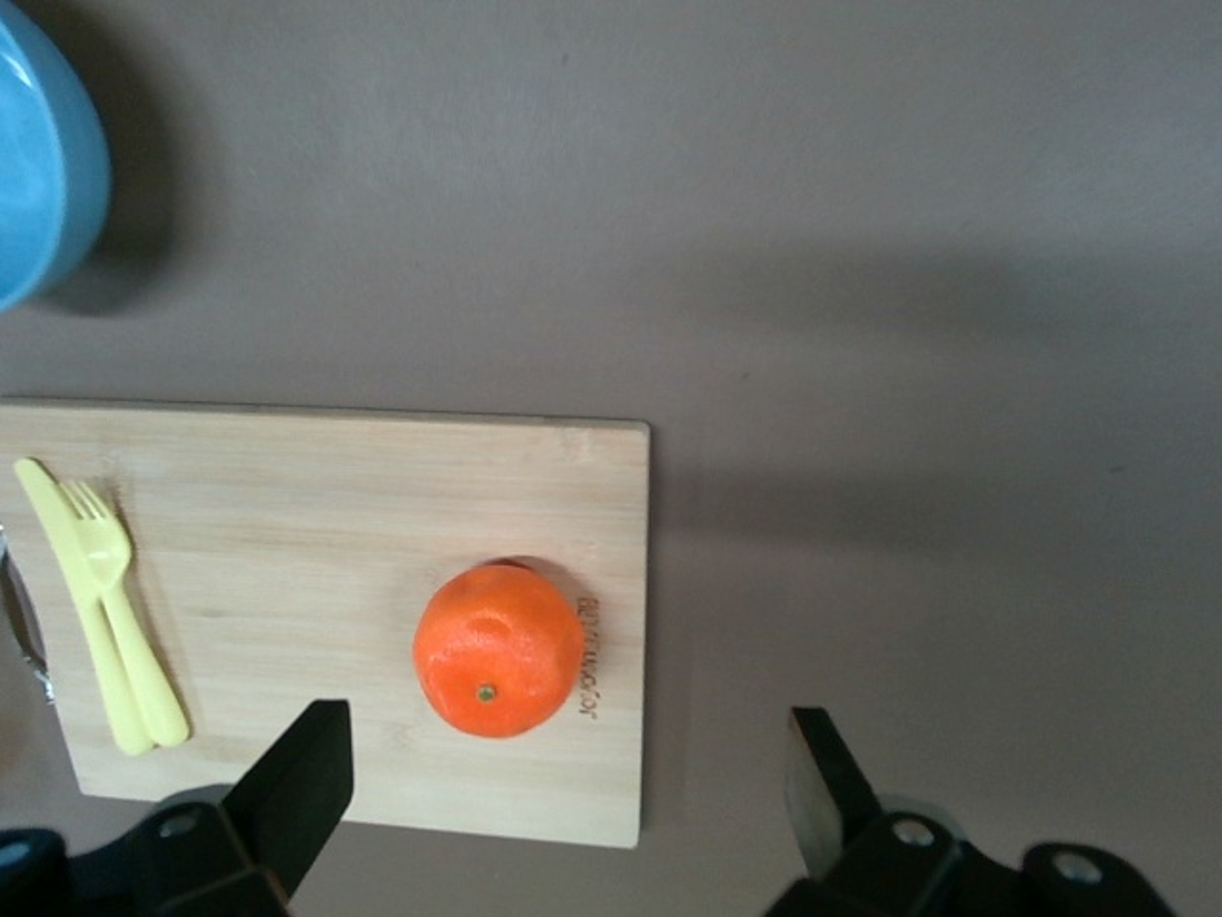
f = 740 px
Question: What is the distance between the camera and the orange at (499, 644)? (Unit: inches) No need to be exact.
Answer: Close to 12 in.

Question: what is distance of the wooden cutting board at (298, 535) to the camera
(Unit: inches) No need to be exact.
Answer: Close to 14 in.

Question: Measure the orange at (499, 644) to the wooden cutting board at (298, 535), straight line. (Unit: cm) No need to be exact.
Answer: ~13 cm

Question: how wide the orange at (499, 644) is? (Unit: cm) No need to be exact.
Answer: 7 cm

